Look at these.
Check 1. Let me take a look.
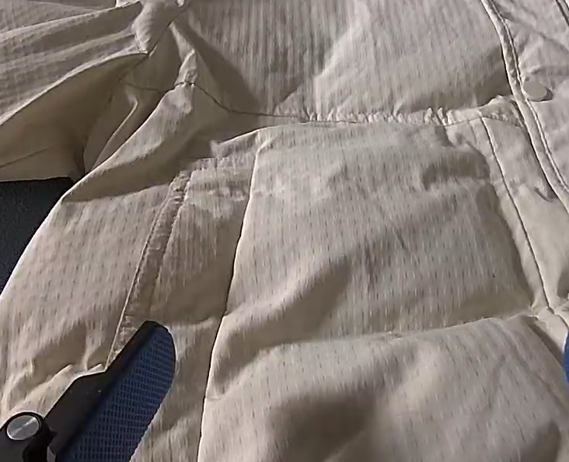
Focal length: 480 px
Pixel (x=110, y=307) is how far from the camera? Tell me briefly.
Roughly 16.0cm.

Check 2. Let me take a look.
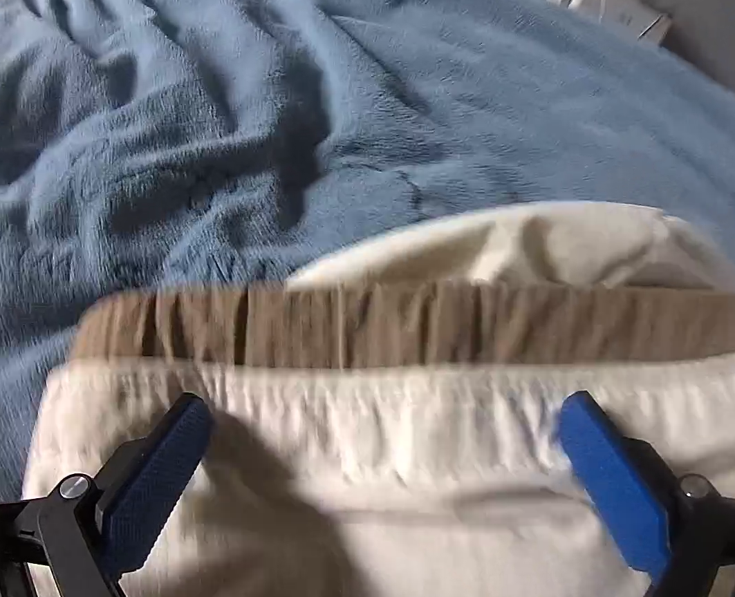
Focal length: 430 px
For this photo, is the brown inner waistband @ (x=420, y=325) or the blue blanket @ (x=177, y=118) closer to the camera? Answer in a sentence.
It looks like the brown inner waistband is nearer.

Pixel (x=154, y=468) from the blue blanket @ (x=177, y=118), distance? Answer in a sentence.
They're about 20.4cm apart.

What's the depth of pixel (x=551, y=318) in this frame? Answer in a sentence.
Pixel (x=551, y=318) sits about 11.6cm away.

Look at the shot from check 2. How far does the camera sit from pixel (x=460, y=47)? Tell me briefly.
Close to 32.3cm.

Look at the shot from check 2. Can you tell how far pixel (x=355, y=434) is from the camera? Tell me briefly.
Roughly 11.2cm.

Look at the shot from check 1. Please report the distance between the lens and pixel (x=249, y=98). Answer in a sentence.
It's 24.7cm away.

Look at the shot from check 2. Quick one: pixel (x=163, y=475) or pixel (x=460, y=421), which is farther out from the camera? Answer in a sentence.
Pixel (x=460, y=421) is the farther one.

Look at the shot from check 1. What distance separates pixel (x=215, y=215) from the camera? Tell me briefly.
Roughly 18.9cm.

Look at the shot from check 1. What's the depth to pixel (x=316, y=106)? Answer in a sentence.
Pixel (x=316, y=106) sits about 24.7cm away.

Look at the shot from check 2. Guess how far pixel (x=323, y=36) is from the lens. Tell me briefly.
28.8cm or so.

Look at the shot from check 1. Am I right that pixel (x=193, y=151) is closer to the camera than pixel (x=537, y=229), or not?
no

